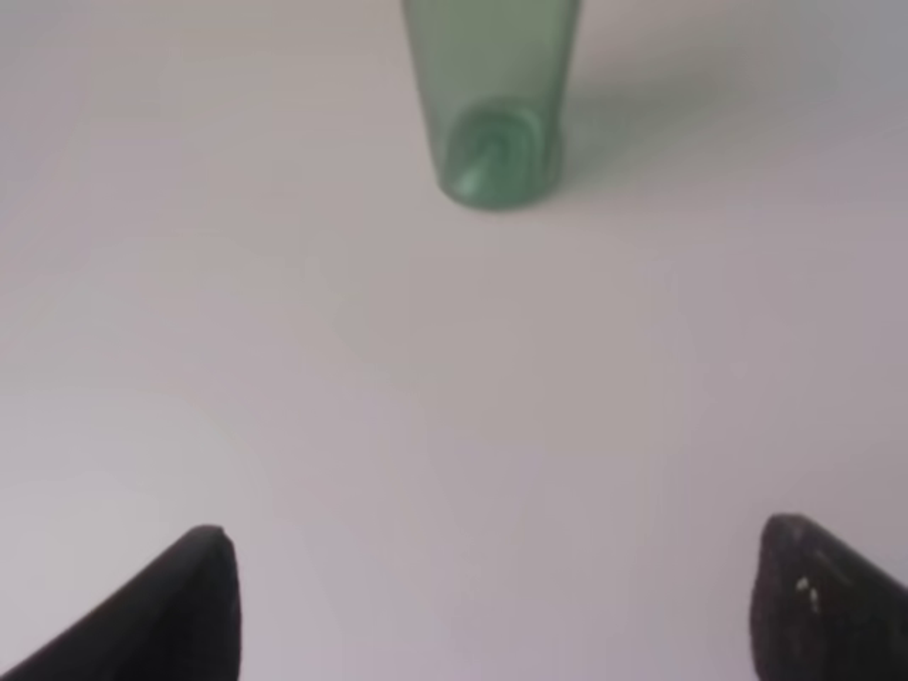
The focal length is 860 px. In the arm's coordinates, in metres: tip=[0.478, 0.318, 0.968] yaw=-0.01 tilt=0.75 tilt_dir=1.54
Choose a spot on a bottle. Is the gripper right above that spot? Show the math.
Bottle: at (497, 152)
Spot straight below the gripper: (455, 617)
Gap right in the image ≈ 0.017 m
Gap up in the image ≈ 0.185 m
Image right, in the arm's axes = (cos(yaw), sin(yaw)) = (cos(-0.01), sin(-0.01)) = (1.000, -0.010)
Image up, in the arm's axes = (-sin(yaw), cos(yaw)) = (0.010, 1.000)
Move = gap right · image right + gap up · image up = 0.017 · (1.000, -0.010) + 0.185 · (0.010, 1.000) = (0.019, 0.185) m
New position = tip + move = (0.478, 0.318) + (0.019, 0.185) = (0.497, 0.503) m
Distance to move = √(0.019² + 0.185²) = 0.186 m
Lined up (within 0.02 m)? 0.186 ≥ 0.02, so no
